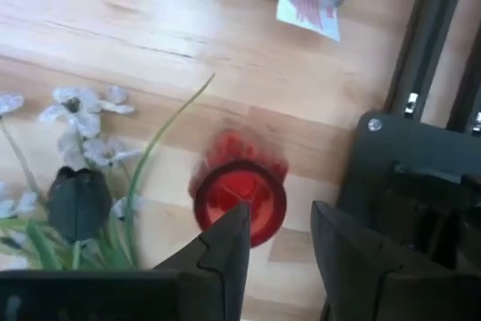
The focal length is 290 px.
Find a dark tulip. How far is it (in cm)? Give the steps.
Location: (79, 201)
Endpoints: (76, 239), (83, 168)
Size in the image = sqrt((83 - 76)^2 + (239 - 168)^2) = 71 px
True size: about 4.4 cm
Distance from the camera = focal length * true size / size in the image = 290 * 4.4 / 71 = 18.0 cm
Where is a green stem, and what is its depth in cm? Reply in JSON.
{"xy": [32, 182], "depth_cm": 21.2}
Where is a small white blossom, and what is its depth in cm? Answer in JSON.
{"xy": [107, 152], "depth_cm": 19.5}
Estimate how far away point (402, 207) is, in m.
0.166
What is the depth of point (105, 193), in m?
0.188
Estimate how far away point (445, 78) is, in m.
0.220
